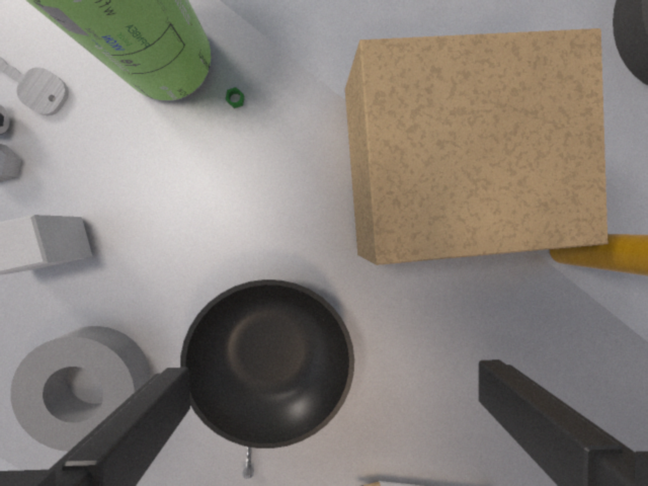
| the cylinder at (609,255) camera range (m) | 0.167 |
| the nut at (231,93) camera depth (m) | 0.188 |
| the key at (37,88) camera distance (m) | 0.180 |
